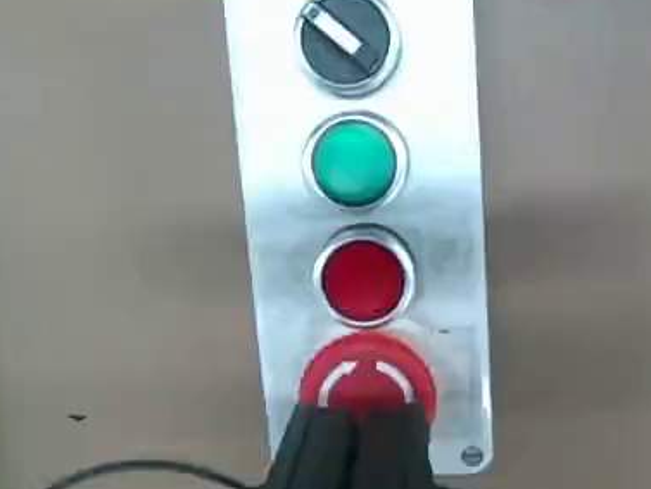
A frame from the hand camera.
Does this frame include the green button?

yes

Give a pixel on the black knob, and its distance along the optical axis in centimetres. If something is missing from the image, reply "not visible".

349,38, 17.5 cm

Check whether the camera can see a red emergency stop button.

yes

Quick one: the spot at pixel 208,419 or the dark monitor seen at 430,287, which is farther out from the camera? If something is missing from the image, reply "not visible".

not visible

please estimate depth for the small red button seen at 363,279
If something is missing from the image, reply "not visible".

around 18.9 cm

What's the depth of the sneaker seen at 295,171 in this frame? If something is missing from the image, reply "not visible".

not visible

